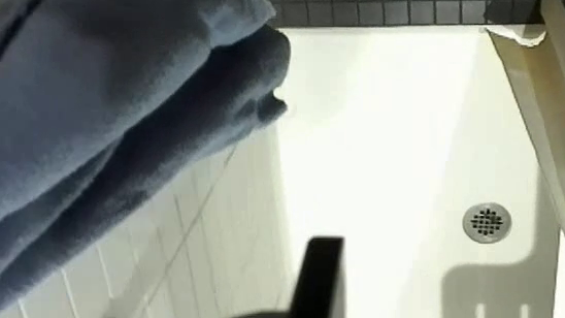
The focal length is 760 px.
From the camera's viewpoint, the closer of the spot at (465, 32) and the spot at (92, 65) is the spot at (92, 65).
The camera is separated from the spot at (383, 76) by 1.64 m.
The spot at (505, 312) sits 1.87 m from the camera.
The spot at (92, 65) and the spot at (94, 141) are 0.07 m apart.
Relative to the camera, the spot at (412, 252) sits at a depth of 1.84 m.
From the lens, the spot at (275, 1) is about 1.61 m away.
